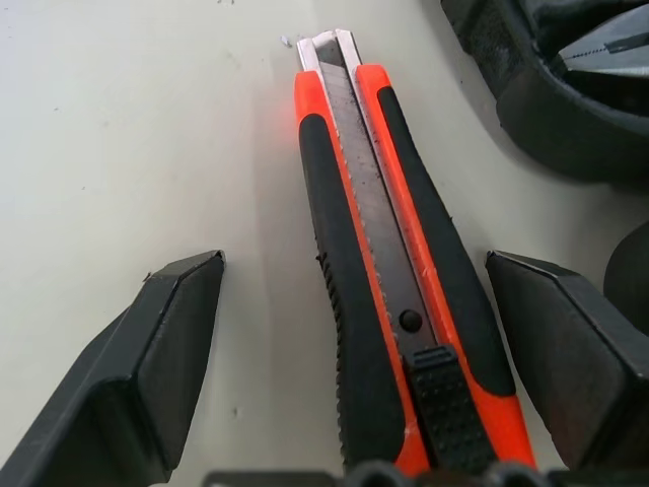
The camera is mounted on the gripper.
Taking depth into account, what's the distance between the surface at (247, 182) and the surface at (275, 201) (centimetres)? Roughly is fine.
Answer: 1 cm
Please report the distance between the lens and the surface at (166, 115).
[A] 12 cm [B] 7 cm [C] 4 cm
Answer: A
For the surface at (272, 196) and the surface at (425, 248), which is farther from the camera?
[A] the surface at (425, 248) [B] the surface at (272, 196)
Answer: B
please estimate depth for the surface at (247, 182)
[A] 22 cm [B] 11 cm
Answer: B
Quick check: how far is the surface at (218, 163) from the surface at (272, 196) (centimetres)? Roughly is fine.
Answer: 2 cm
